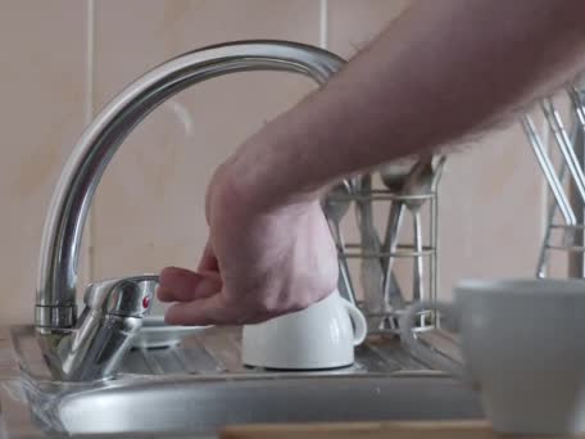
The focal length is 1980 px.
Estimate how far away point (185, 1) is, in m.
1.957
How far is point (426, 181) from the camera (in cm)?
181.5
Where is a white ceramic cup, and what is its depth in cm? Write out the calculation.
Pixel: (307, 336)
Opposite edges: (241, 351), (364, 324)
Apparent size = sqrt((364 - 241)^2 + (351 - 324)^2) = 126 px
Real size: about 10.2 cm
Depth = focal length * real size / apparent size = 1980 * 10.2 / 126 = 160.3 cm
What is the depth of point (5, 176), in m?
1.916
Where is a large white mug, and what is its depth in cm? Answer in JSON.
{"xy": [533, 348], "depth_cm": 104.9}
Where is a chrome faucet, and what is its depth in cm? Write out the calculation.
Pixel: (78, 188)
Opposite edges: (42, 352), (225, 44)
Apparent size = sqrt((225 - 42)^2 + (352 - 44)^2) = 358 px
Real size: about 27.3 cm
Depth = focal length * real size / apparent size = 1980 * 27.3 / 358 = 151.0 cm
